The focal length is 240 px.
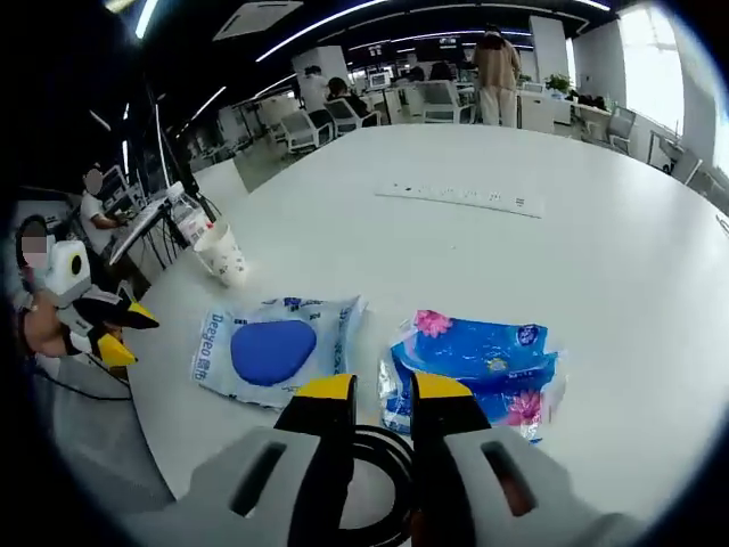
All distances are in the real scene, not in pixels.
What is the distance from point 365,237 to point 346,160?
1.307ft

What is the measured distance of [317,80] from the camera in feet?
8.53

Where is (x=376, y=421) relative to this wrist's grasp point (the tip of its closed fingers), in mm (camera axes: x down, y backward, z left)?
(65, -32, 11)

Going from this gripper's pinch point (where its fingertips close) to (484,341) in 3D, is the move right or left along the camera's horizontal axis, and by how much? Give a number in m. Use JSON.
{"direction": "right", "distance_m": 0.080}

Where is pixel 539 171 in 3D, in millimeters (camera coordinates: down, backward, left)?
(-197, -389, -339)

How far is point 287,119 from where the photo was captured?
8.709 ft

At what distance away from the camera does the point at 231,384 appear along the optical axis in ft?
0.64

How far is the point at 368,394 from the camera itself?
17.7 cm

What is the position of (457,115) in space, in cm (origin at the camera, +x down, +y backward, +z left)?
(-154.2, -202.3, -83.3)

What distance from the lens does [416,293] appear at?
245 millimetres

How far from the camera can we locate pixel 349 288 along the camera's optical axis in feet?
0.88

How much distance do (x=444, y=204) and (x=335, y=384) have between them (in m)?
0.33

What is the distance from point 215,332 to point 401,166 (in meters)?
0.47

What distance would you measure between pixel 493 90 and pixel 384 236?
237.5 cm

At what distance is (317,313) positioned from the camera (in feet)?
0.78

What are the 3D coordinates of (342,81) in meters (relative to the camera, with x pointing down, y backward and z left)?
(-2.086, -2.121, 0.379)

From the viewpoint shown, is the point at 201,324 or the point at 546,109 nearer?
the point at 201,324

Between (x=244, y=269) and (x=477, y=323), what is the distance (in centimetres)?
31.7

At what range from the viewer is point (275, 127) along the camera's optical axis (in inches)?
159.49

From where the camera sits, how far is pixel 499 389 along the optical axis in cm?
14.2

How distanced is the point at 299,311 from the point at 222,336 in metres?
0.11

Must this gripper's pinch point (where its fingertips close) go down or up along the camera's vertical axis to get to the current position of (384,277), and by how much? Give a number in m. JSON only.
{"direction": "up", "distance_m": 0.043}

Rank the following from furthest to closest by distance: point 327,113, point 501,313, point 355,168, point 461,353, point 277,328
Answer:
point 327,113
point 355,168
point 277,328
point 501,313
point 461,353

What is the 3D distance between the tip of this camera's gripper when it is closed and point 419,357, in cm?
6.0

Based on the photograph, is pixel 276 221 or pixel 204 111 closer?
pixel 276 221

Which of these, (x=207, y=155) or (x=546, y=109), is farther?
(x=207, y=155)

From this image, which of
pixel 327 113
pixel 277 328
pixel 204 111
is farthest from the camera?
pixel 204 111
